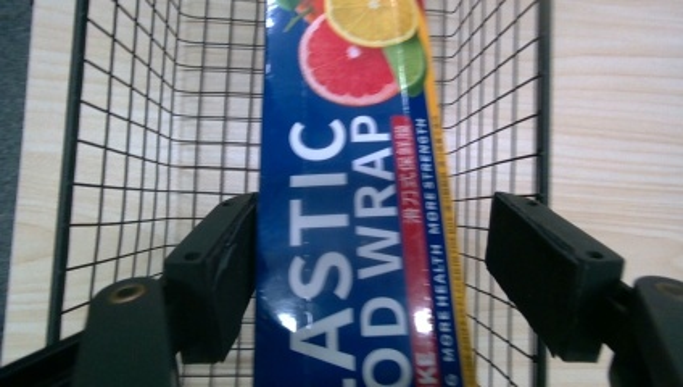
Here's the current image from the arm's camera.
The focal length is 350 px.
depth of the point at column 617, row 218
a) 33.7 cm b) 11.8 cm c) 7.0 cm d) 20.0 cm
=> d) 20.0 cm
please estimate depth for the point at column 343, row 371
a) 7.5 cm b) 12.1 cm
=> a) 7.5 cm
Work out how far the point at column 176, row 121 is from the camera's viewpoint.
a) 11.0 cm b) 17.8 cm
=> b) 17.8 cm
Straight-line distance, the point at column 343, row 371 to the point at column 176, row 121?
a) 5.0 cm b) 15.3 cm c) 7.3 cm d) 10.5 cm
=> b) 15.3 cm
